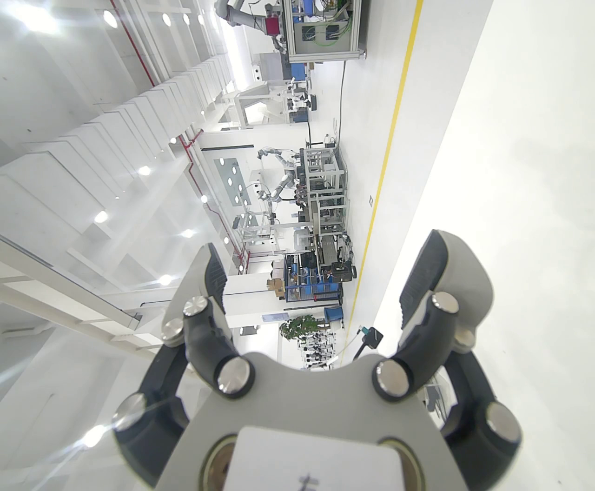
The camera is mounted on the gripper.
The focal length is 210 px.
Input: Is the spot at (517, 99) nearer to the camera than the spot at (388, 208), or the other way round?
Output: The spot at (517, 99)
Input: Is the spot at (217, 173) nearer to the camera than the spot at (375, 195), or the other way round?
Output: The spot at (375, 195)
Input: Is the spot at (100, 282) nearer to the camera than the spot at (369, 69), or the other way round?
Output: The spot at (369, 69)
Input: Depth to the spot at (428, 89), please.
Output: 1.47 m
